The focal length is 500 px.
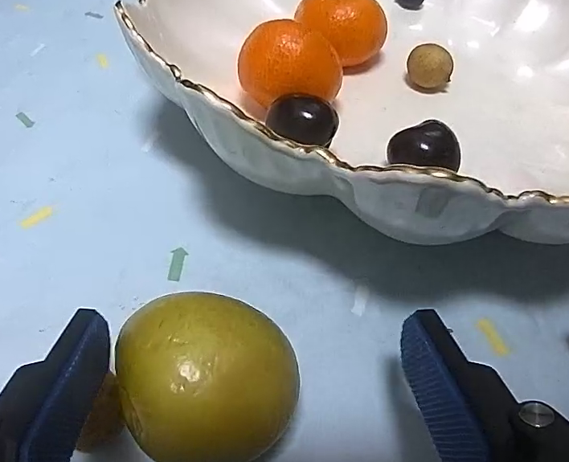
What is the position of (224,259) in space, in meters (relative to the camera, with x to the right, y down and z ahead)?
(-0.021, 0.010, 0.172)

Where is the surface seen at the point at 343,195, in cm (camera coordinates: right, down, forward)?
(1.7, -1.0, 13.7)

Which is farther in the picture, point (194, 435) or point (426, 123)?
point (426, 123)

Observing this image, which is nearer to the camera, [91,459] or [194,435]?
[194,435]

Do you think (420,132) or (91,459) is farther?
(420,132)

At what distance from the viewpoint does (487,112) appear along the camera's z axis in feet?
0.72

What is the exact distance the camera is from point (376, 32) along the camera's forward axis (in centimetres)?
22.1

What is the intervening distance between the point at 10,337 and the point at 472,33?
28.9 centimetres

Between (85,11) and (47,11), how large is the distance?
3.1 centimetres

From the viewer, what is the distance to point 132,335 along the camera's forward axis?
0.11 m

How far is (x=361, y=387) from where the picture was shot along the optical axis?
144 millimetres

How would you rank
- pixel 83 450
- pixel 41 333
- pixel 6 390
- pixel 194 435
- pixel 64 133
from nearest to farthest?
pixel 6 390 < pixel 194 435 < pixel 83 450 < pixel 41 333 < pixel 64 133

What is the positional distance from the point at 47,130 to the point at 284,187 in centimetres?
12.9

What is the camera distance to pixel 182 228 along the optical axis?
0.590 feet

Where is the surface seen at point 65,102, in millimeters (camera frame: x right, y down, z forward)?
(-110, -64, 225)

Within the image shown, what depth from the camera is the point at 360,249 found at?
0.18m

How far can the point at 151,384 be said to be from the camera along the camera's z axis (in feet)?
0.33

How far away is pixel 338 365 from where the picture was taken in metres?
0.15

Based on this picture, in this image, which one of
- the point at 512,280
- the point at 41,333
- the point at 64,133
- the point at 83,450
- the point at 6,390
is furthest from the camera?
the point at 64,133

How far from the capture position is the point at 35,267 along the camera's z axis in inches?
6.45

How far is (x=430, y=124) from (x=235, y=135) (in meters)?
0.09

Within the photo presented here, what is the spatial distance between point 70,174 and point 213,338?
0.12 metres

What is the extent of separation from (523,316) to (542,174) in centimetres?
6.8
